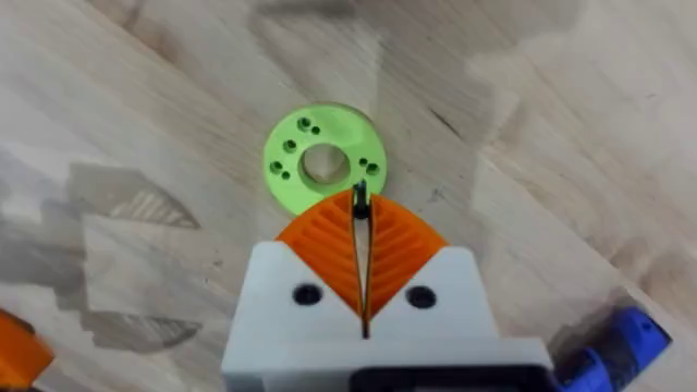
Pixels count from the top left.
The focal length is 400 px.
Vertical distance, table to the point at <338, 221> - 17.1 cm
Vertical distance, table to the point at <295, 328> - 21.4 cm
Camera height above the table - 28.4 cm
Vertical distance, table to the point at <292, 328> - 21.4 cm
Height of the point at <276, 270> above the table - 19.6 cm
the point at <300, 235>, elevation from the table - 17.7 cm
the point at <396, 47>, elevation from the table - 0.0 cm
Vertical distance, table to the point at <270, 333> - 21.5 cm
